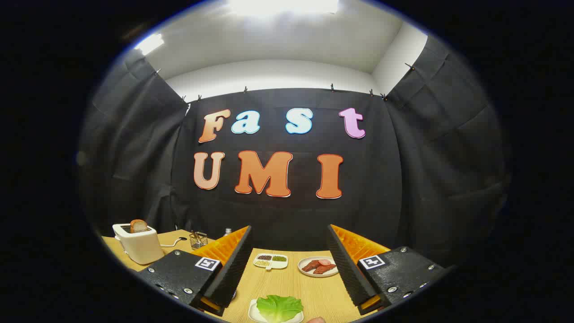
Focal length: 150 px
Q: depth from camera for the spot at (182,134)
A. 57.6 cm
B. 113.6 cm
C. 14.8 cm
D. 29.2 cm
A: B. 113.6 cm
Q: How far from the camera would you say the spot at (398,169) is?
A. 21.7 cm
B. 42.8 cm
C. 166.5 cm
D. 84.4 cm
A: D. 84.4 cm
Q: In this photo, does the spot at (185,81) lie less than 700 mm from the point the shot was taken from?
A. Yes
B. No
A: B. No
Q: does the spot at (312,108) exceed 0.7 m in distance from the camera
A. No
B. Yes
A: B. Yes
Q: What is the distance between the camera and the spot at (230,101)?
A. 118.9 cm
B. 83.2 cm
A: A. 118.9 cm
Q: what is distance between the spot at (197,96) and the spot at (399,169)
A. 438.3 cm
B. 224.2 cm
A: B. 224.2 cm
